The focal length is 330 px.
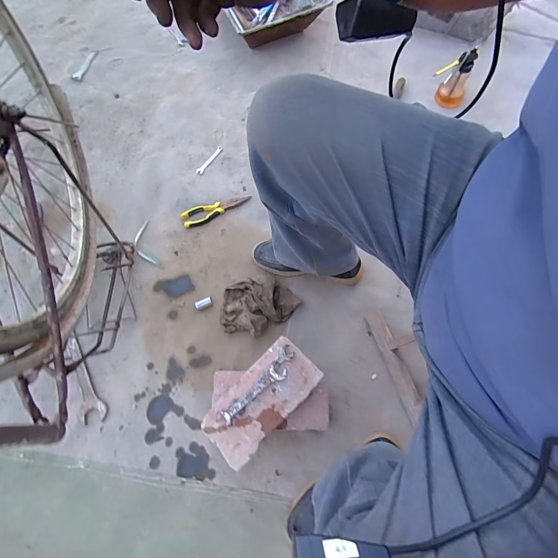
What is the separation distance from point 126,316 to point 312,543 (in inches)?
25.97

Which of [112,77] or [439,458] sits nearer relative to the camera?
[439,458]

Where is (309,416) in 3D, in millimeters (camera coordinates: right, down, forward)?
(61, 275, 652)

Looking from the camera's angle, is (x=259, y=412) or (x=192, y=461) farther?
(x=192, y=461)

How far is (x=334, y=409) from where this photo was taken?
0.707 m

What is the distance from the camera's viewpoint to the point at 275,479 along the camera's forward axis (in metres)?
0.665

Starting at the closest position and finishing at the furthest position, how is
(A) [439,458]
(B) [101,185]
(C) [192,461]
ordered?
(A) [439,458] < (C) [192,461] < (B) [101,185]

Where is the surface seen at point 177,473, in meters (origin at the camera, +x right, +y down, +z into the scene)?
(-0.207, 0.396, 0.664)

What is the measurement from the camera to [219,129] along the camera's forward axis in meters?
0.982

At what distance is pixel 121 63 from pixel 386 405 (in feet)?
4.287

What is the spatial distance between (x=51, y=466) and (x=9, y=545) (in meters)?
0.138

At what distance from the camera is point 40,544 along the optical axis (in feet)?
2.019

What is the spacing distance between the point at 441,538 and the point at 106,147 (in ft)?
3.607

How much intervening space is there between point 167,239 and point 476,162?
70.7cm

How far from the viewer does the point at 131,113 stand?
100.6 cm

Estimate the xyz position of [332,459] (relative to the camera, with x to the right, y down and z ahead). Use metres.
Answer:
(0.111, 0.374, 0.675)

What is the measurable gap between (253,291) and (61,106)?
22.85 inches

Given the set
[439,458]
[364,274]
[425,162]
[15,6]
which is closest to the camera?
[439,458]

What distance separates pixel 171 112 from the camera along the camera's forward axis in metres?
1.011

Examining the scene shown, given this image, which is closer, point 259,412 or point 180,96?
point 259,412

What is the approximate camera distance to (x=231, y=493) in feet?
2.143

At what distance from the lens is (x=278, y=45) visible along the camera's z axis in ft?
3.581

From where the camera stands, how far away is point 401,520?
282mm
